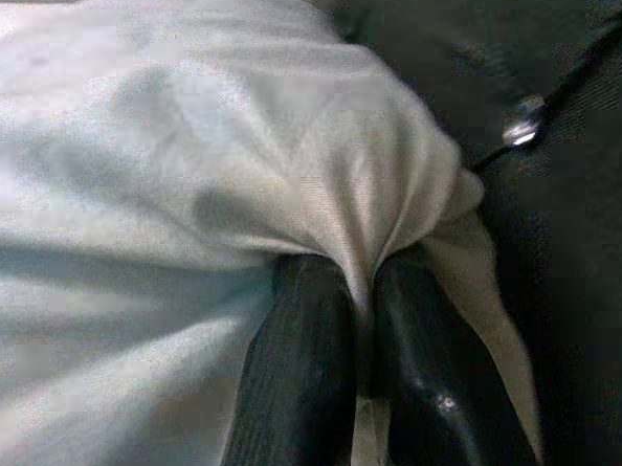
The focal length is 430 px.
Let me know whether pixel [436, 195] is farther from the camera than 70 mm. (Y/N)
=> Y.
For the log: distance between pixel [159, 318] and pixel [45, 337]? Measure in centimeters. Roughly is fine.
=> Around 2 cm, point to point.
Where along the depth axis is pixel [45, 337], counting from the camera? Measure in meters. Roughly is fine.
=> 0.09 m, roughly.
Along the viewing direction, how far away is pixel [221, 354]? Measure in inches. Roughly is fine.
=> Depth: 3 in.
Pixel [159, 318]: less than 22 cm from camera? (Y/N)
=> Y.
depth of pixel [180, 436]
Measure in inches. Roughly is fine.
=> Somewhere near 3 in.
